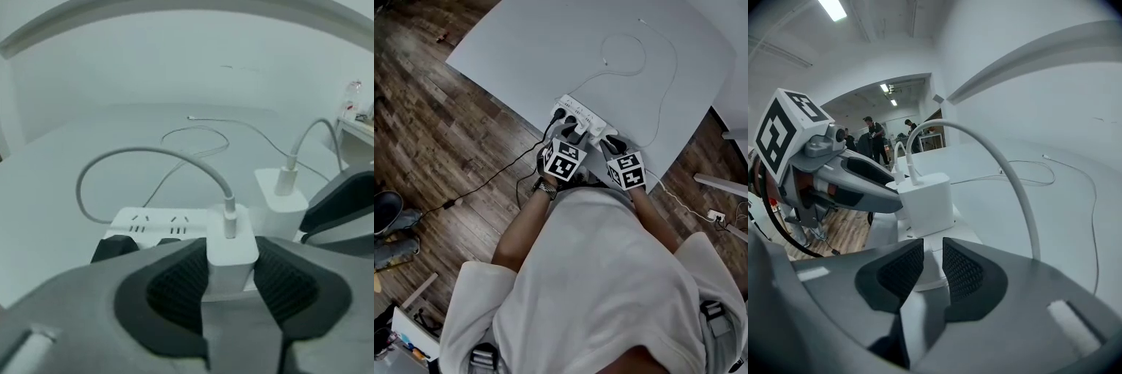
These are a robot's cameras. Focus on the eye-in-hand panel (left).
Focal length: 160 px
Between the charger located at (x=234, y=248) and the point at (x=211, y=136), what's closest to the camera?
charger located at (x=234, y=248)
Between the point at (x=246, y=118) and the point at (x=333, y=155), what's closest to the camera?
point at (x=333, y=155)
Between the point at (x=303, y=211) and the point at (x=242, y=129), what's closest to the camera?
point at (x=303, y=211)
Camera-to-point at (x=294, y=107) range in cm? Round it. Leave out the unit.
82
